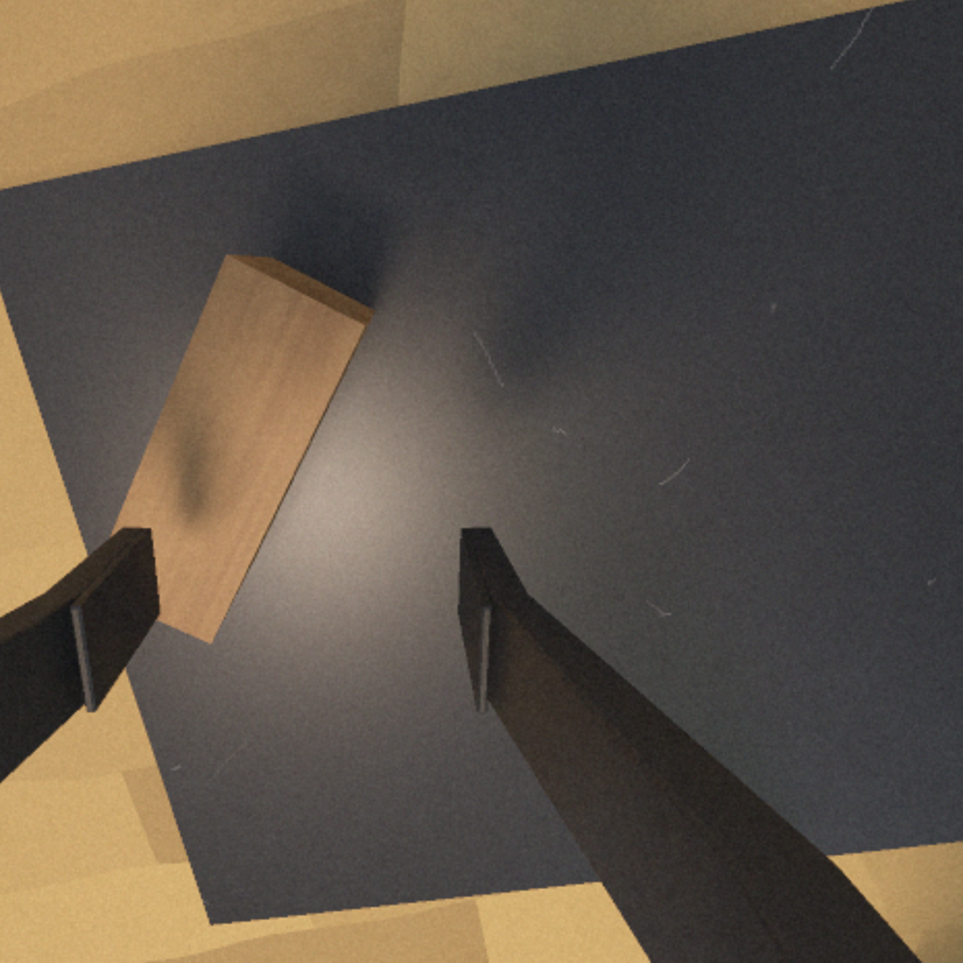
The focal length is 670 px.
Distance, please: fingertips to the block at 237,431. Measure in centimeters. 4.1 centimeters
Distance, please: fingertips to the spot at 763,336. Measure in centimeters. 15.8 centimeters
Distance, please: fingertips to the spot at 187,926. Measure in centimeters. 23.1 centimeters
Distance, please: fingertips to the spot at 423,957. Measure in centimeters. 23.5 centimeters
